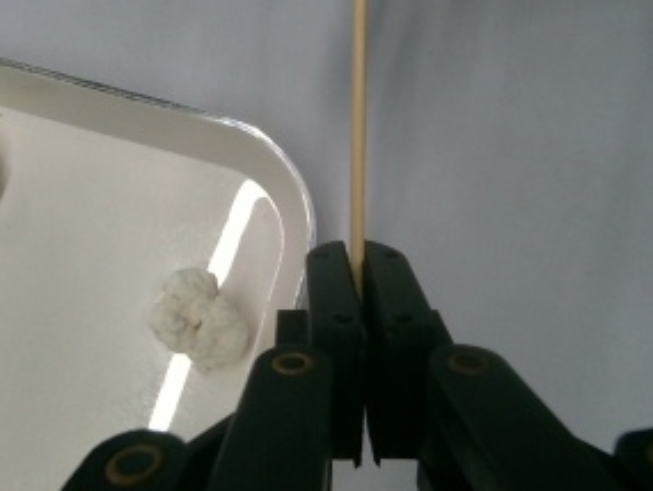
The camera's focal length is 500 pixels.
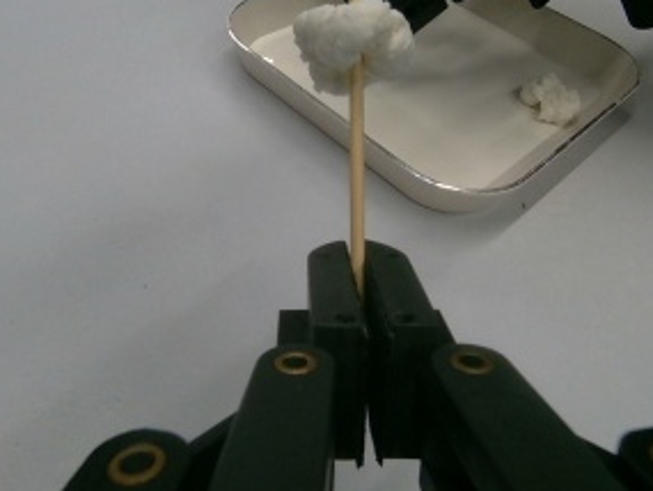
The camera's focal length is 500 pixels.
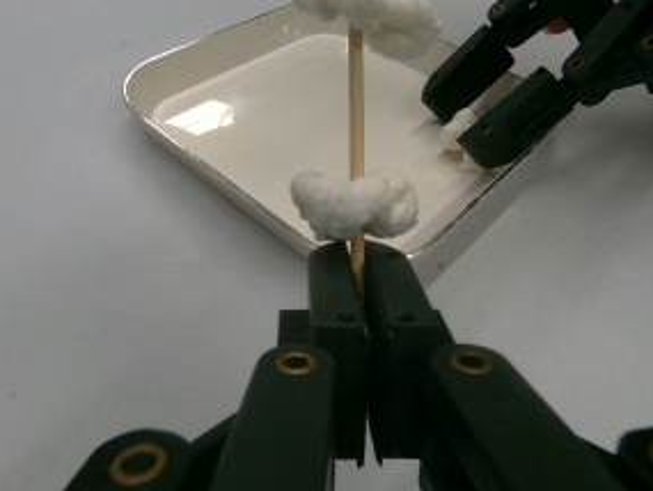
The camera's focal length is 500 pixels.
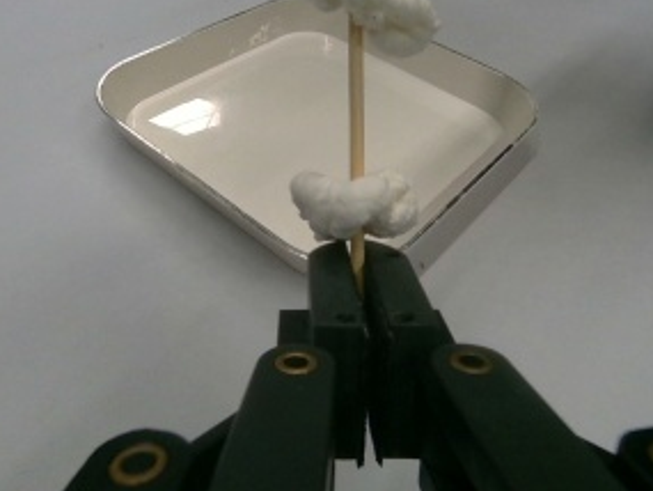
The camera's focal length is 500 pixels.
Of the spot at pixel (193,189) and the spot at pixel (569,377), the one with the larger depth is the spot at pixel (193,189).
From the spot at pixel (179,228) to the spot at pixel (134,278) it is 0.026 m.
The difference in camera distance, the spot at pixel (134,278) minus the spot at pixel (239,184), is -0.033 m.
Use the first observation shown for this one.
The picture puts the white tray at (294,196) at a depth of 0.127 m.
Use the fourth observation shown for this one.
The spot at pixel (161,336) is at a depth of 0.150 m.
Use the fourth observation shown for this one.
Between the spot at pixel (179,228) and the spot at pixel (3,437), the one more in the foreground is the spot at pixel (3,437).
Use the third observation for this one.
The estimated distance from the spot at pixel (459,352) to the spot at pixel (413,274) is 0.023 m.
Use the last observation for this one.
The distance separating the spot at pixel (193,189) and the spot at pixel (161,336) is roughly 0.059 m.
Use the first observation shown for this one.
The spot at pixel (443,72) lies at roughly 0.146 m from the camera.
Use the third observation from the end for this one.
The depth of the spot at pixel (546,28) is 0.260 m.
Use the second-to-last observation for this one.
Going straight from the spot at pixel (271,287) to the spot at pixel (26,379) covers 0.078 m.
